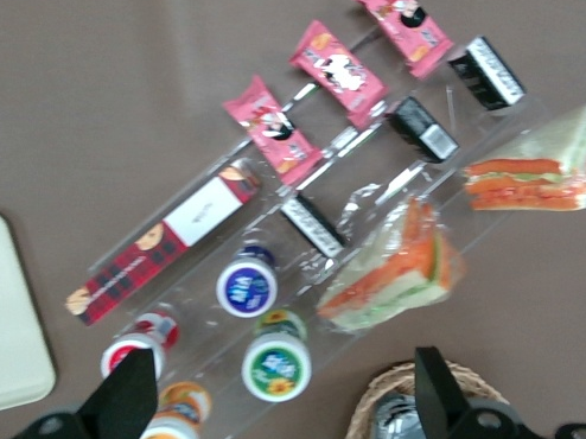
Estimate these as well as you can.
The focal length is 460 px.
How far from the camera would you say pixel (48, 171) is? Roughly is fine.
602 mm.
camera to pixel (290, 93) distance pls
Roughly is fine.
580 mm.
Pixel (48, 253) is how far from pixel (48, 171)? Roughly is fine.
108 mm.
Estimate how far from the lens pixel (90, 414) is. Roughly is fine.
111 mm.
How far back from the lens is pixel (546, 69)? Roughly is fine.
569 mm.
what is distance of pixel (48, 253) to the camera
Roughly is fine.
618 mm.
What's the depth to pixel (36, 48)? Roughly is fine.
579 mm.
